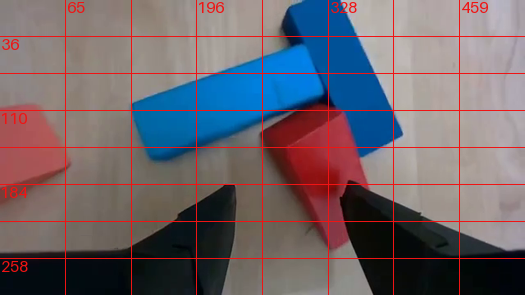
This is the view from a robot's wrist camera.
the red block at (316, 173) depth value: 0.10 metres
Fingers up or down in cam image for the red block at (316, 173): Up
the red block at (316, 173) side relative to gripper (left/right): Right
